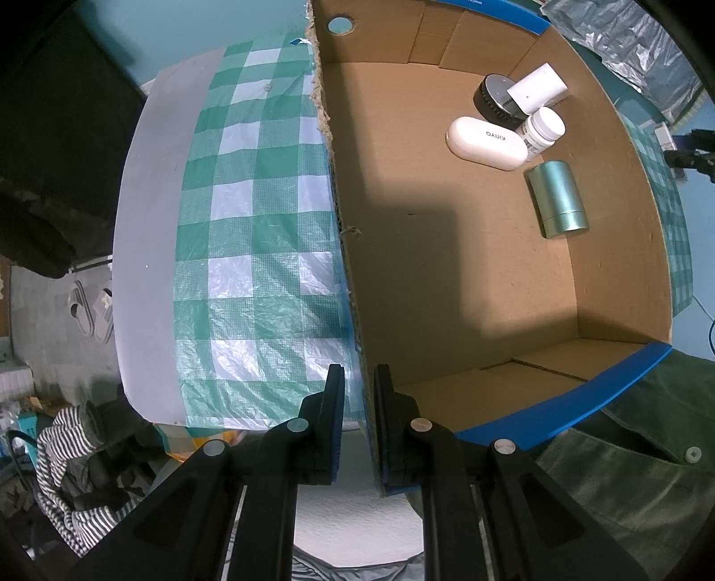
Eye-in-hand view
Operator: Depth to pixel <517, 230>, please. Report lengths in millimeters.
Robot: ~197 millimeters.
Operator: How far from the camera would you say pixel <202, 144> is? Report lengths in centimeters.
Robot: ~18.2 centimeters.
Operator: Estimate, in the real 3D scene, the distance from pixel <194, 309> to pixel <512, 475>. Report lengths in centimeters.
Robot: ~20.9 centimeters.
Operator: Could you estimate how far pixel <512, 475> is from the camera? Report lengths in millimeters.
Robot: ~53 millimeters.
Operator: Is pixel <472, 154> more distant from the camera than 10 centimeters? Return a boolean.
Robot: True
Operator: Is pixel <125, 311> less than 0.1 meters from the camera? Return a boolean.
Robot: False
